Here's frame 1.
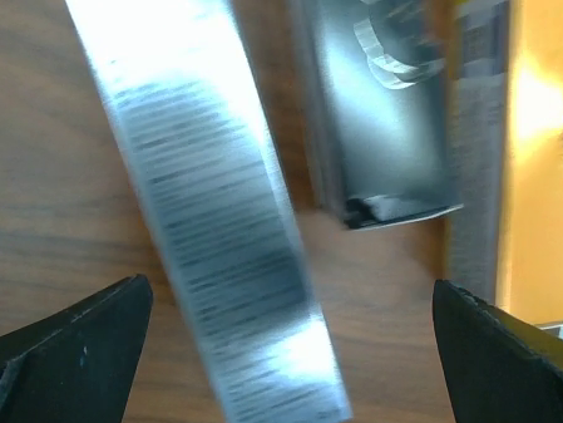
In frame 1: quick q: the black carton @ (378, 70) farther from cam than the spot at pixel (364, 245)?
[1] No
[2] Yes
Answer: 1
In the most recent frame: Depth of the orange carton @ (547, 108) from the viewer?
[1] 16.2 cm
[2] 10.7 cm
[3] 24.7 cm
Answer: 1
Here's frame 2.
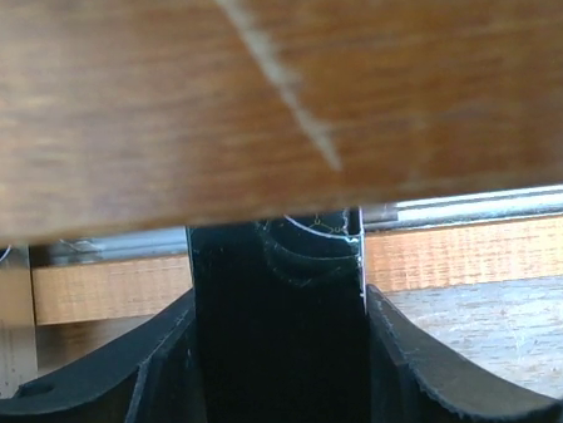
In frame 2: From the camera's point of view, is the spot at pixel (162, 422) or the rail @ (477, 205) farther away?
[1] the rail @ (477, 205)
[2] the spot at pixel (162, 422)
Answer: 1
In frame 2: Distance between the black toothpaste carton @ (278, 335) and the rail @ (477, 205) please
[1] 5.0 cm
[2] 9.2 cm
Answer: 2
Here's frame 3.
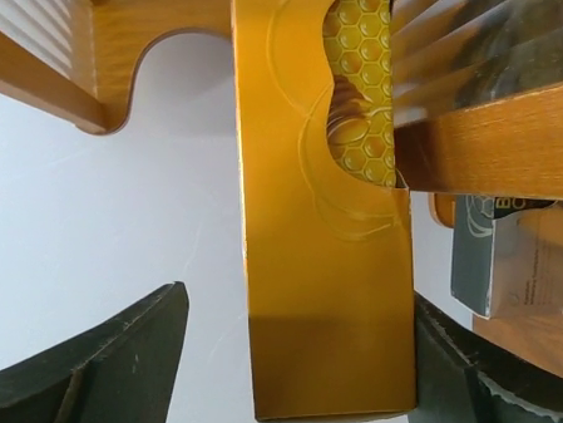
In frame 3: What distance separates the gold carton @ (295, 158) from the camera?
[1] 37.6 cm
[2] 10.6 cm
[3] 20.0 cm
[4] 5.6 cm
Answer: 2
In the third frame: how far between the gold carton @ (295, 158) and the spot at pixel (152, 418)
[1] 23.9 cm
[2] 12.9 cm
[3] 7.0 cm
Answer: 3
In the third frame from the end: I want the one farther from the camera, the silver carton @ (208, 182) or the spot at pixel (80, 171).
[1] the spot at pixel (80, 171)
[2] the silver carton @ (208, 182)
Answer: 1
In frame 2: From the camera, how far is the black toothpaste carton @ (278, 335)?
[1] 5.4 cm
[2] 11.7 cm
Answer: 2
